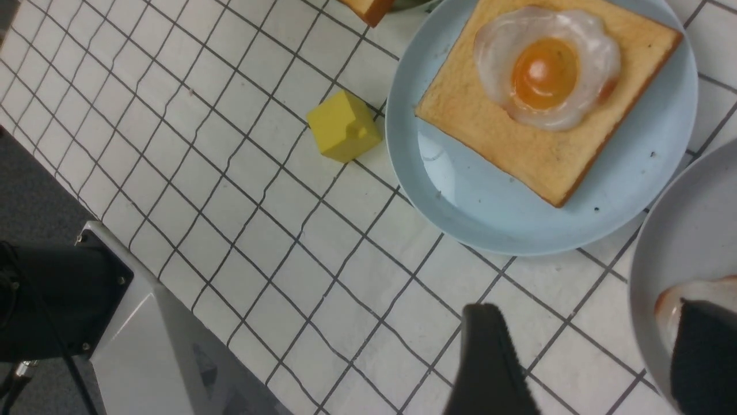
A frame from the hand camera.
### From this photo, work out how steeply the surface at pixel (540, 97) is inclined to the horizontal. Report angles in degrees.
31

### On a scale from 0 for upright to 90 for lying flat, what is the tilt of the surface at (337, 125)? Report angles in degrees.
89

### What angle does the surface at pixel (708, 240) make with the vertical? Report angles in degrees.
89

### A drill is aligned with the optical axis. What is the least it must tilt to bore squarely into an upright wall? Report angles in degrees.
61

